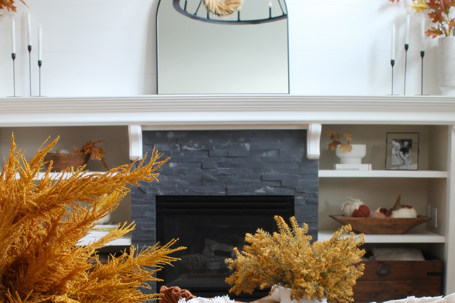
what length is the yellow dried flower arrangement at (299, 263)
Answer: 0.44 meters or so.
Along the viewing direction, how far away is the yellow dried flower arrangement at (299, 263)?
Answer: Its depth is about 3.05 meters.
